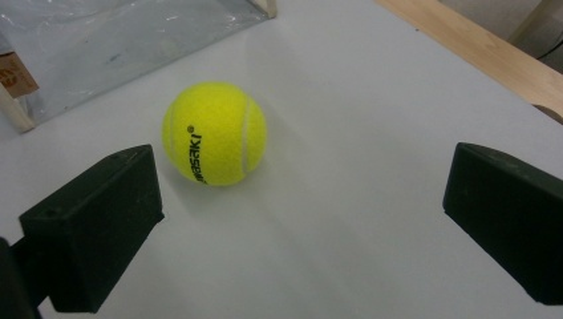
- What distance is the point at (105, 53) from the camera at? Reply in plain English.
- 26.6 cm.
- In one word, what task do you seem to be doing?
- Grasping
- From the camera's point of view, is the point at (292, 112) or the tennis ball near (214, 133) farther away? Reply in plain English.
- the point at (292, 112)
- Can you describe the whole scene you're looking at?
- A bright yellow-green ball with dark lettering rests on a plain, pale surface between my two black gripper fingers. At the upper left there is a clear plastic sheet with light-coloured strips at its edges, and a strip of light wood runs across the upper right corner.
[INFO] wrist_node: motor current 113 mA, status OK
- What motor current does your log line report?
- The log reports a motor current of 113 mA.
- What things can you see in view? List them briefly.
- I can see a yellow-green ball, two black gripper fingers, a clear plastic sheet, a pale surface and a strip of light wood.
